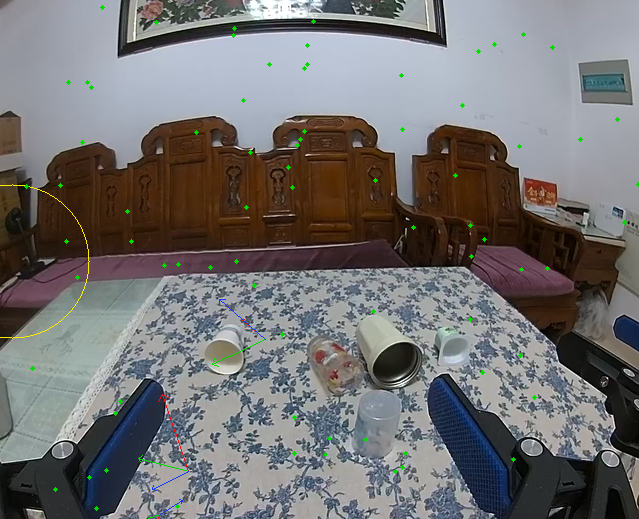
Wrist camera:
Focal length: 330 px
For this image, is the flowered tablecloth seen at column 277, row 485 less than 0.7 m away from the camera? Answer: Yep.
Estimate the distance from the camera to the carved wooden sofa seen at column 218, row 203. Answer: ~1.57 m.
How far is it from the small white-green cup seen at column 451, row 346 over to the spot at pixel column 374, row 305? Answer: ~0.26 m.
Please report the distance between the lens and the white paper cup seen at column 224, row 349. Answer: ~0.53 m.
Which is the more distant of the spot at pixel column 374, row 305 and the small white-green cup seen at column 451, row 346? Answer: The spot at pixel column 374, row 305.
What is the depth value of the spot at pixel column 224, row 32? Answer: ~1.36 m.
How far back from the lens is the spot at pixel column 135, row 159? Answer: ~1.53 m.
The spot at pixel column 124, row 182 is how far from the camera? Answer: ~1.51 m.
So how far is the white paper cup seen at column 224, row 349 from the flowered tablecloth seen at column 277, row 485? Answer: ~0.26 m.
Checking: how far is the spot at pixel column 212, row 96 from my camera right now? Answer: ~1.48 m.
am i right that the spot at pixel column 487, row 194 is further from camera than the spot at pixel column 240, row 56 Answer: Yep.
